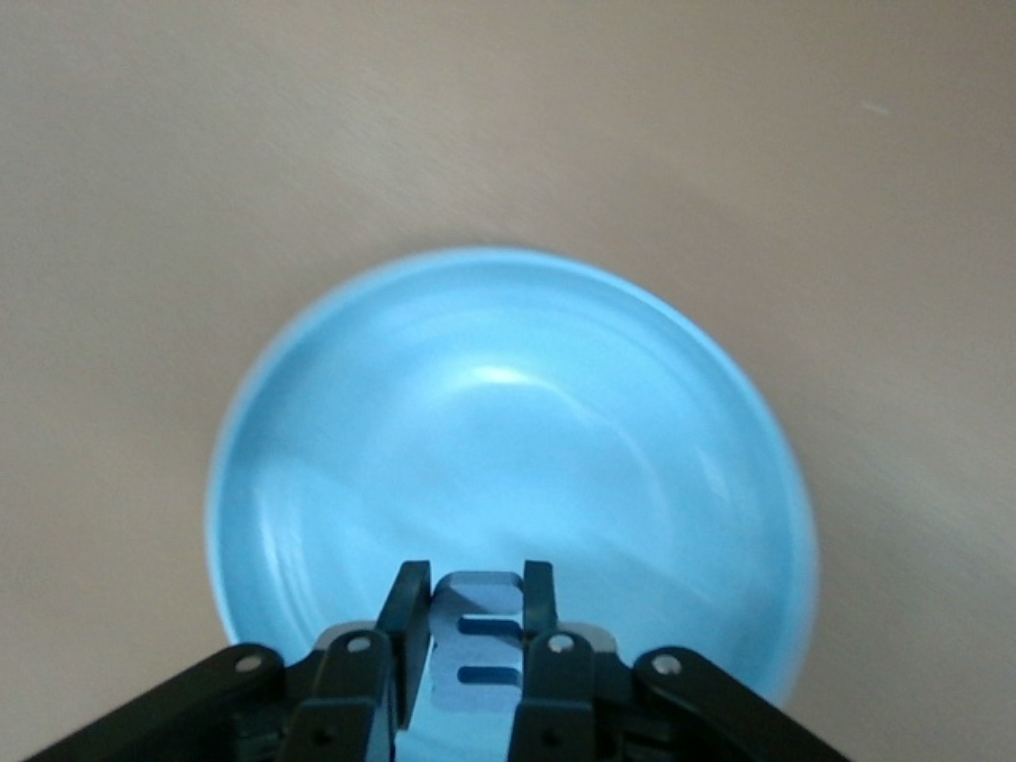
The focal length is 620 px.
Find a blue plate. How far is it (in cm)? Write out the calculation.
Pixel: (473, 408)
Opposite edges: (219, 440), (803, 488)
Size in pixels = sqrt((803 - 219)**2 + (488 - 440)**2) = 586 px
Real size ~ 18.9 cm
Distance = focal length * real size / size in pixels = 620 * 18.9 / 586 = 20.0 cm
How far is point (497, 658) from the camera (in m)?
0.14
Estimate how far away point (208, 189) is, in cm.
22.3
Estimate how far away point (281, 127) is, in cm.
21.8
